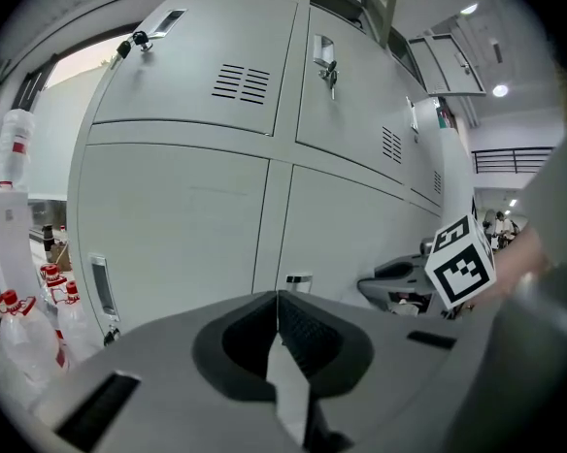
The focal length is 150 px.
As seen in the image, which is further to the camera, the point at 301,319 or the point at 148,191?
the point at 148,191

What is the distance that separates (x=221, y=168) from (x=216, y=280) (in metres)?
0.14

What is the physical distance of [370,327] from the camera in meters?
0.06

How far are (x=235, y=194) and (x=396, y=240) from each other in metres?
0.33

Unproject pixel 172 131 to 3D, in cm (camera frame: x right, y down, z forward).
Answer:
(-12.7, -11.0, 12.3)

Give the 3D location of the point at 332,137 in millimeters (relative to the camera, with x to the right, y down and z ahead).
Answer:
(73, -130, 189)

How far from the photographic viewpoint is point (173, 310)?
0.497 ft

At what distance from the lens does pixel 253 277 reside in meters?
0.18

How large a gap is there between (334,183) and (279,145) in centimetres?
9.4

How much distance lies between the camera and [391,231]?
0.857ft

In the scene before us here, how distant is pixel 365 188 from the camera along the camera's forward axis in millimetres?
221

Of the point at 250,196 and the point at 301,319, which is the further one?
the point at 250,196

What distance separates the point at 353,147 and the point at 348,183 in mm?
62

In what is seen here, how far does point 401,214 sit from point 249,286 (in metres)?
0.33

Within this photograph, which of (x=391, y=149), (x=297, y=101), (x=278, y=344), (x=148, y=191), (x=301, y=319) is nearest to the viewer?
(x=301, y=319)

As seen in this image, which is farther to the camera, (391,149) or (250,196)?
(391,149)

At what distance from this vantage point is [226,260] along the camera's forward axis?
167 mm

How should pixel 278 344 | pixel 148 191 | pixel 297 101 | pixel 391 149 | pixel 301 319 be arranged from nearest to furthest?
pixel 301 319
pixel 148 191
pixel 297 101
pixel 278 344
pixel 391 149

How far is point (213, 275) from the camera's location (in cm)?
16.4

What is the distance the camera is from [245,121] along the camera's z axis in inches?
5.86

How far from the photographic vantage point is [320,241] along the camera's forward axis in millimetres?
205

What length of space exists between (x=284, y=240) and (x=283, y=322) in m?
0.10

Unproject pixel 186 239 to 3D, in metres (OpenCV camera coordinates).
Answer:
(-0.110, 0.015, 0.148)
